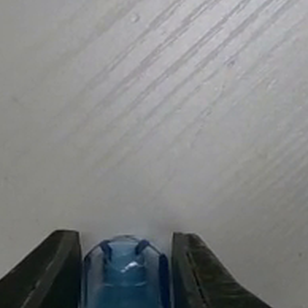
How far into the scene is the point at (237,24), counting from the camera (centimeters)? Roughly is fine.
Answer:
15 cm or so.
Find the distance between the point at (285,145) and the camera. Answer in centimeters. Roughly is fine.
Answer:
It's 15 cm away.
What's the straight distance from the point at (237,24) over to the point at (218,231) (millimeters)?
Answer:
Somewhere around 50 mm.
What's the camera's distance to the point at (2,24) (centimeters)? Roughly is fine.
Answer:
Around 16 cm.
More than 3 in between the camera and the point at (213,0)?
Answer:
yes
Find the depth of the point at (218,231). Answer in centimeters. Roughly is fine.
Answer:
Depth: 15 cm.
